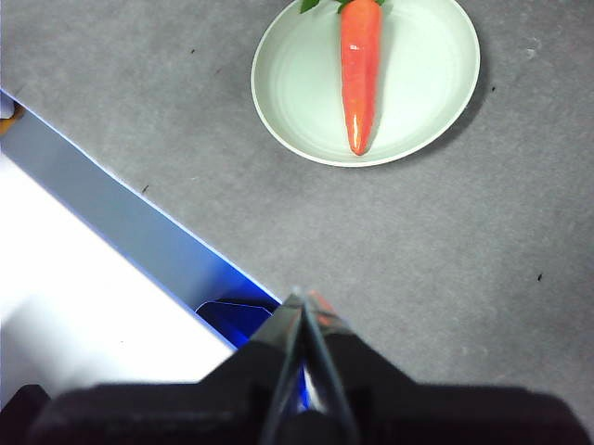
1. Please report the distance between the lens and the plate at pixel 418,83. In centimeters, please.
37.3 cm
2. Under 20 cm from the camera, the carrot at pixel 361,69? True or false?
false
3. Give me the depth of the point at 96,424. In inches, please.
2.0 in
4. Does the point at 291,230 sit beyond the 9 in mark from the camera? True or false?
true
